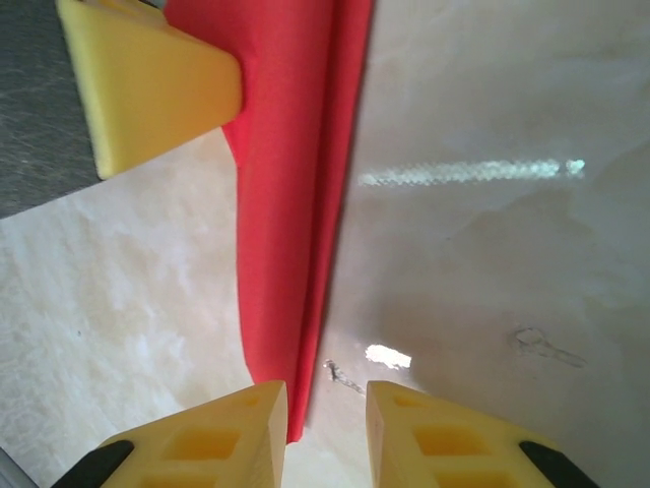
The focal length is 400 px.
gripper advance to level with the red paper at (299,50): 2.6 centimeters
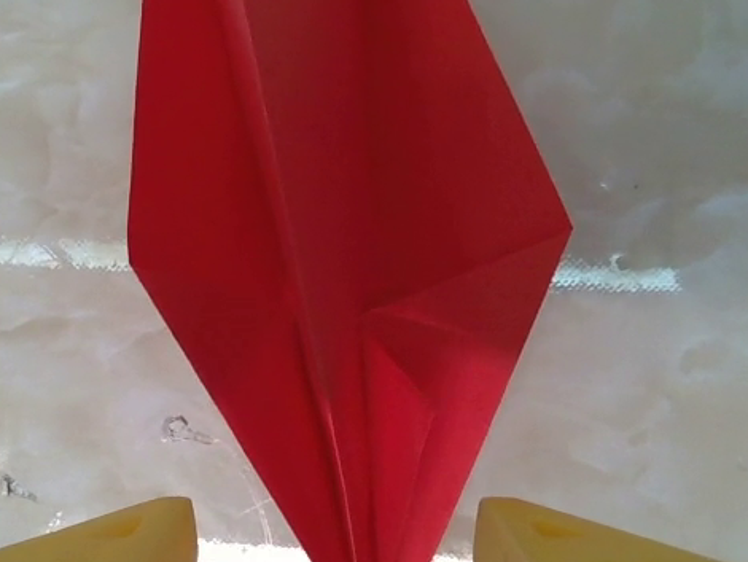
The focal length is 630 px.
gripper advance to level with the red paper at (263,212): 5.0 centimeters
